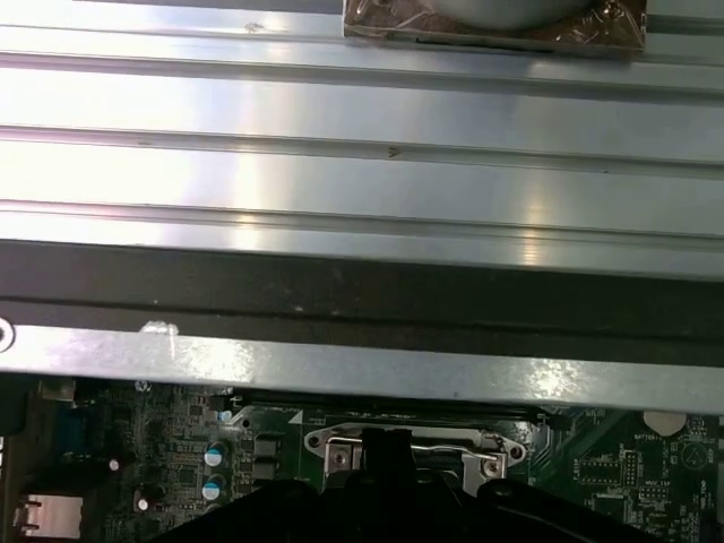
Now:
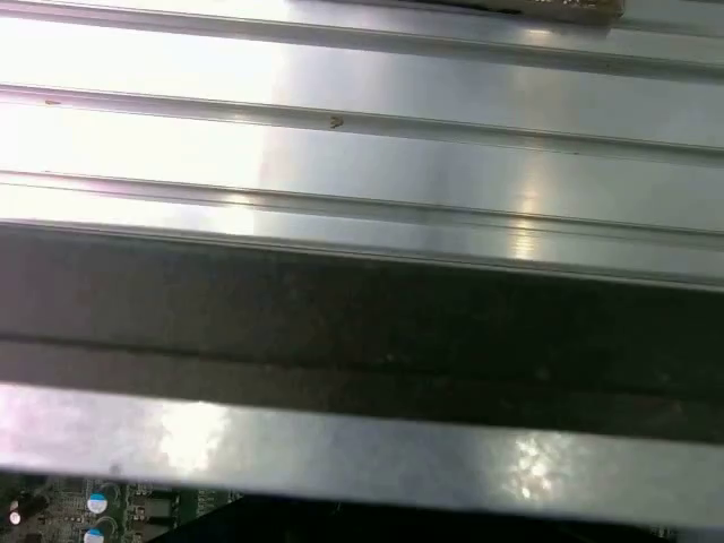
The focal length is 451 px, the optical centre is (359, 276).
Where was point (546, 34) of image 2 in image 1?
[576, 69]
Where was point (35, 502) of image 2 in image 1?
[154, 492]
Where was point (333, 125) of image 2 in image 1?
[390, 154]
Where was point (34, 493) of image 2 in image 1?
[152, 484]
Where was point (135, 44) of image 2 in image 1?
[216, 91]
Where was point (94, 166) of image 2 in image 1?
[183, 198]
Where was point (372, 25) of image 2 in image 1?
[422, 67]
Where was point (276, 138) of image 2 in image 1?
[342, 168]
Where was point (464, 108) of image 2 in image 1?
[505, 136]
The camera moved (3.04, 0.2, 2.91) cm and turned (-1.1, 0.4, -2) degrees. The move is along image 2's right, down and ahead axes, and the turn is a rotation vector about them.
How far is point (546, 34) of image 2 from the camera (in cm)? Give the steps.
Match in image 1: (576, 69)
Lens distortion: small
With the camera's turn undone = (576, 69) rotated by (1.1, -0.4, 2) degrees = (581, 67)
Shift in x = 581 − 546 = 35 px
Pixels from centre = 581 − 359 = 222 px
Depth = (focal length × move right − pixels from centre × move ahead) ÷ shift = (451 × 3.04 − 222 × 2.91) ÷ 35 = (1371.04 − 646.02) ÷ 35 = 725.02 ÷ 35 = 20.7 cm
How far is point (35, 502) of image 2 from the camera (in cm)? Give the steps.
Match in image 1: (154, 492)
Lens distortion: small
With the camera's turn undone = (154, 492) rotated by (1.1, -0.4, 2) degrees = (145, 475)
Shift in x = 145 − 35 = 110 px
Pixels from centre = 145 − 359 = -214 px
Depth = (focal length × move right − pixels from centre × move ahead) ÷ shift = (451 × 3.04 − (-214) × 2.91) ÷ 110 = (1371.04 − (-622.74)) ÷ 110 = 1993.78 ÷ 110 = 18.1 cm
